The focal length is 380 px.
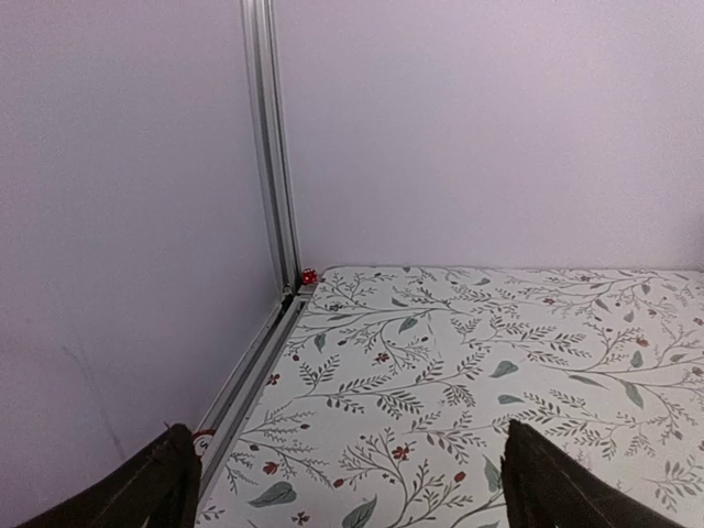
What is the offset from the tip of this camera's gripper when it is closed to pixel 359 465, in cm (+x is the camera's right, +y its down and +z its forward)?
(0.7, 9.7, 14.9)

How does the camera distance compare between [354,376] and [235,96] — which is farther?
[235,96]

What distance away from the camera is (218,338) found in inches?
14.98

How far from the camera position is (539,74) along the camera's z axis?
38.3cm

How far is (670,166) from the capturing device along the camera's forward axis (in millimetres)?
380

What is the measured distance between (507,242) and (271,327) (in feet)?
1.104

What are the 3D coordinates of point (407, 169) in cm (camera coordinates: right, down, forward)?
(7.6, -11.5, 47.1)

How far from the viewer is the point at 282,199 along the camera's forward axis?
0.500 metres

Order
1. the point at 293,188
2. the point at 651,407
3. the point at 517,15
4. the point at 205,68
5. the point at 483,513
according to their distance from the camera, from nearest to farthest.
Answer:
the point at 483,513 → the point at 651,407 → the point at 205,68 → the point at 517,15 → the point at 293,188

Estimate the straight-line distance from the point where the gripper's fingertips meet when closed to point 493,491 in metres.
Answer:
0.185

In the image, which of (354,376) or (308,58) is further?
(308,58)

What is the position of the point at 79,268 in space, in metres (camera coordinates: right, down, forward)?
(-0.176, 0.007, 0.203)

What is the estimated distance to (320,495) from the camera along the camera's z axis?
0.221 m

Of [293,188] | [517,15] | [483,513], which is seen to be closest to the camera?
[483,513]

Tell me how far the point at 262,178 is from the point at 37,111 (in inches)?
13.09

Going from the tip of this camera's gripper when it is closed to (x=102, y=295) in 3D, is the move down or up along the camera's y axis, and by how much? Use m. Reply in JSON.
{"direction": "up", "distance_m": 0.026}

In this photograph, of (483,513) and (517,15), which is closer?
(483,513)

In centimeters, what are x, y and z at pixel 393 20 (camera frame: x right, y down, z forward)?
(5.5, -29.1, 39.4)

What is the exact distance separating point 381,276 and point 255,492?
13.01 inches

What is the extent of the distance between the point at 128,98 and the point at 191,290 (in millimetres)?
183

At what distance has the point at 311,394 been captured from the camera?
1.035 feet

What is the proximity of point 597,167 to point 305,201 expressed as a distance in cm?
40.6

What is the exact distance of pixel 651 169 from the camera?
391mm

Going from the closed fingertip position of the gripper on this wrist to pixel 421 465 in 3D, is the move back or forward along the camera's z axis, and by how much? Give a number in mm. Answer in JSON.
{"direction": "forward", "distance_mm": 144}

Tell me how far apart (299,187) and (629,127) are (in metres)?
0.463

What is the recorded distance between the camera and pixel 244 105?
16.79 inches

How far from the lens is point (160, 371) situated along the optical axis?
28.1cm
